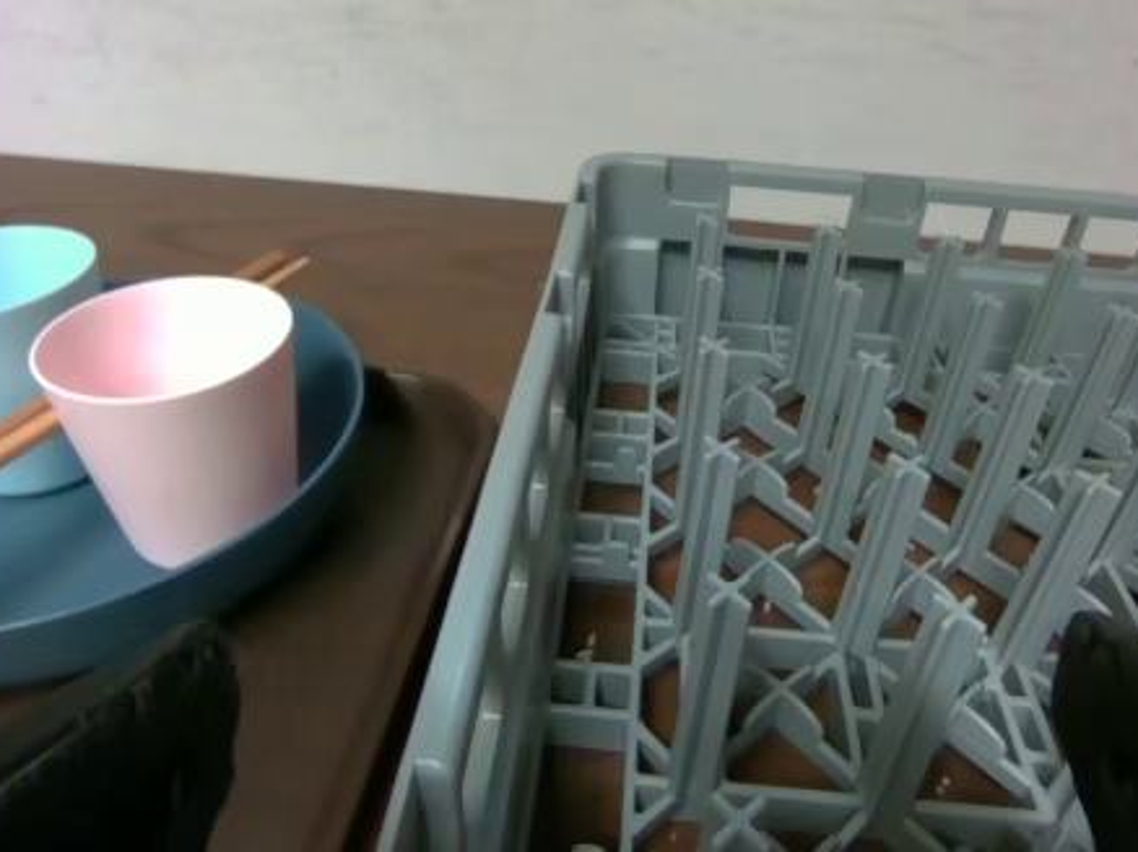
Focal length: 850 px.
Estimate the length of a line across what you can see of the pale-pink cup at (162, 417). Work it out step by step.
Real span ≈ 6.8 cm
Edge pixels: (84, 460), (289, 348)
Span in the image = sqrt((289 - 84)^2 + (460 - 348)^2) = 234 px
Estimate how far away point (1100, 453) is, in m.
0.373
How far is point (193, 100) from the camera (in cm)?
58.6
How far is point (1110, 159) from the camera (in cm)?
55.6
